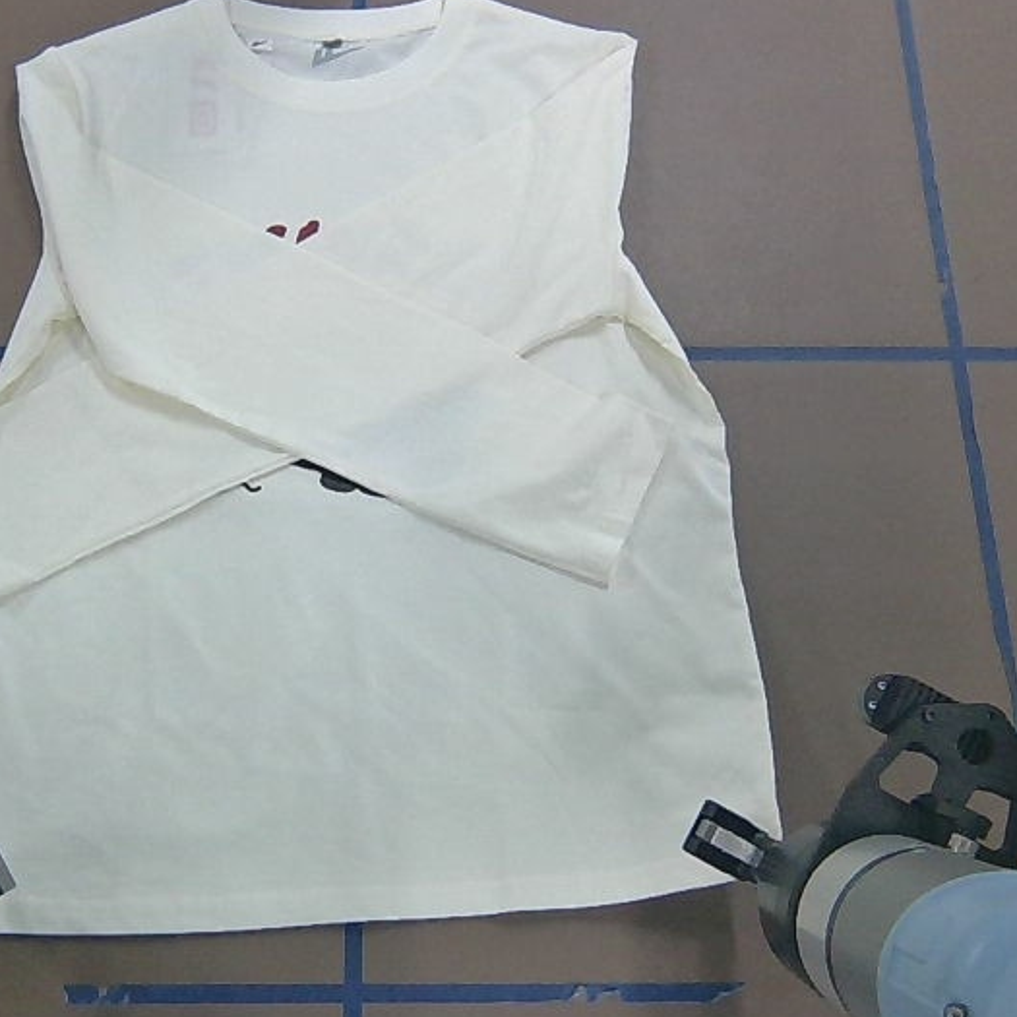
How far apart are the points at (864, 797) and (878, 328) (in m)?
0.446
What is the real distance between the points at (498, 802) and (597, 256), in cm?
36.8
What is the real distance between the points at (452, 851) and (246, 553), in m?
0.220
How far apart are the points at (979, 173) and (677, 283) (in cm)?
23.1
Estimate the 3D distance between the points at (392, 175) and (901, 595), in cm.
43.8
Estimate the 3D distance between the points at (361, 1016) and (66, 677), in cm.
26.3
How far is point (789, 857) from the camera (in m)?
0.579
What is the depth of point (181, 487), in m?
0.858
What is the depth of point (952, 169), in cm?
94.9
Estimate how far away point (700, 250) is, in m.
0.929
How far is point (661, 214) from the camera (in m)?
0.938
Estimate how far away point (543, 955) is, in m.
0.765
